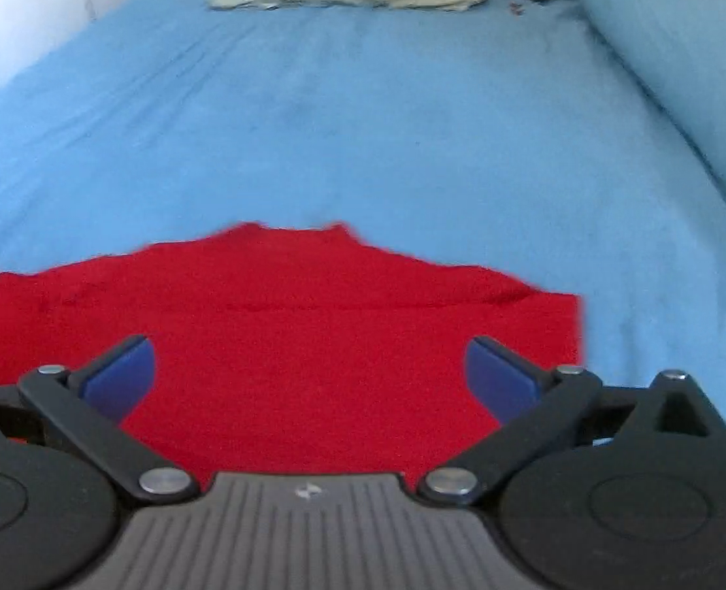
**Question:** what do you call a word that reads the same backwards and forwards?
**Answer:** a palindrome

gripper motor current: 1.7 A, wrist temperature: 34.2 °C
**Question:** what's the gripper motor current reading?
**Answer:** the gripper motor current is 1.7 A.

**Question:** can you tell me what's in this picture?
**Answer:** a robot gripper with dark jaws and blue pads is held over a piece of red clothing laid out on a blue sheet-like fabric.

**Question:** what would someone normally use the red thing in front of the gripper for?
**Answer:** it looks like a piece of clothing, so it's for wearing.

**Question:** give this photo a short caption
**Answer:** a gripper reaches toward a red garment spread on blue cloth.

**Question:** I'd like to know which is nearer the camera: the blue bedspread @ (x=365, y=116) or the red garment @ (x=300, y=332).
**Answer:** Going with the red garment.

